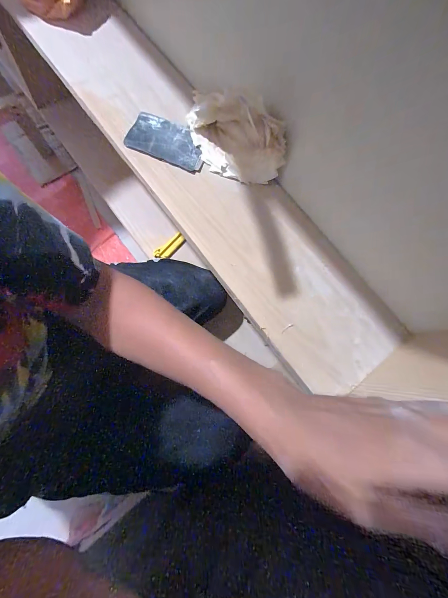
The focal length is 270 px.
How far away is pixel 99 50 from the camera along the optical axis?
0.41 m

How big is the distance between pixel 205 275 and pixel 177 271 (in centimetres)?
6.1

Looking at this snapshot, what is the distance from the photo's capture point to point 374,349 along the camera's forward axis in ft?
1.22

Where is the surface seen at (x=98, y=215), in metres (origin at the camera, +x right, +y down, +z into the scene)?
(-0.403, -0.266, 0.788)

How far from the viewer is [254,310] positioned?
0.36 meters

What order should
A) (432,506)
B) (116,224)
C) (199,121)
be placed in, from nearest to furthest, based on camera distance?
(432,506)
(199,121)
(116,224)

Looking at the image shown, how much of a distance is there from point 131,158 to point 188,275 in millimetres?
251

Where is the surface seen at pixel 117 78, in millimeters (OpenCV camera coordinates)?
(-178, -365, 407)

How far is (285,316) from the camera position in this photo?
0.36 meters

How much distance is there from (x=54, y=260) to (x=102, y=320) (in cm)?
7.6

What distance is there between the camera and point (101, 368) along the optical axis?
26.8cm

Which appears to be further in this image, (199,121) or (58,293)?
(199,121)

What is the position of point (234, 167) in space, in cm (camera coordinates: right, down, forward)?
(1.2, -19.3, 38.9)

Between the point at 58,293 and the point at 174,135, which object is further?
the point at 174,135

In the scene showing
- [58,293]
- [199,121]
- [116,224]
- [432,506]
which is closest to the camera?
[432,506]

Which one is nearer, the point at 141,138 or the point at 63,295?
the point at 63,295

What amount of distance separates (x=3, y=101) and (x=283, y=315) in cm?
82.8

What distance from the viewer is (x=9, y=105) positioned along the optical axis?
58.9 cm

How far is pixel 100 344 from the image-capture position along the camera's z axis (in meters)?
0.27

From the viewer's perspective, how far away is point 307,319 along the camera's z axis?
36.6 centimetres

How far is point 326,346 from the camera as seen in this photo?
1.181 ft

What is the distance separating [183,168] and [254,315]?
237 millimetres
